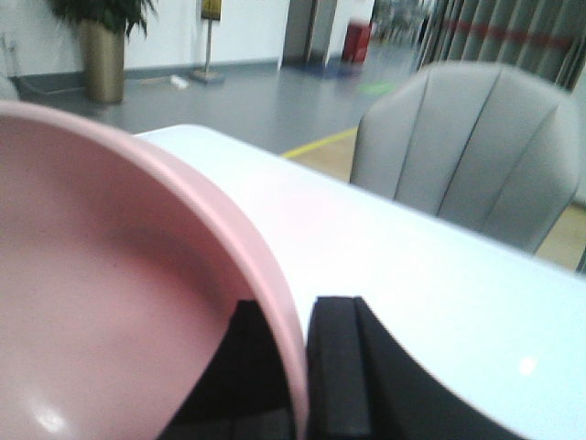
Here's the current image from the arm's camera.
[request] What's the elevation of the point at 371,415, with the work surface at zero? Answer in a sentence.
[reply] Measured up from the work surface, the point at 371,415 is at 23.5 cm.
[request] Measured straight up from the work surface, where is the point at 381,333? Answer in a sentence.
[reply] Relative to the work surface, the height of the point at 381,333 is 23.5 cm.
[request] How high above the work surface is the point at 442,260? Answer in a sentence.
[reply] Measured up from the work surface, the point at 442,260 is at 0.0 cm.
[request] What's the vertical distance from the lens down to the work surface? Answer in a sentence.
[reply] The lens's height over the work surface is 30.2 cm.
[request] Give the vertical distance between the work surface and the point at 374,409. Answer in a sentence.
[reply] The point at 374,409 is 23.6 cm above the work surface.
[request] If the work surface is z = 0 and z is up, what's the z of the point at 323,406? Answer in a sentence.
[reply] Measured up from the work surface, the point at 323,406 is at 23.1 cm.
